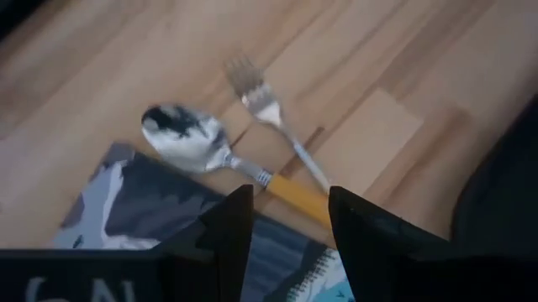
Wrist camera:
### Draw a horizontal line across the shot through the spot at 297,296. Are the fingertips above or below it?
above

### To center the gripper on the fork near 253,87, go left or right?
left

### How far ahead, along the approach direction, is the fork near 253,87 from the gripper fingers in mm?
107

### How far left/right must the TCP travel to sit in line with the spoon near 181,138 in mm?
left 72

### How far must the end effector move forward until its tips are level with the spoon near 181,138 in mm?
82

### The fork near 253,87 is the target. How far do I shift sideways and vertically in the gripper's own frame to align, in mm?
left 23 and up 33

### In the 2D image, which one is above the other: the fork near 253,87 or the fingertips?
the fork near 253,87

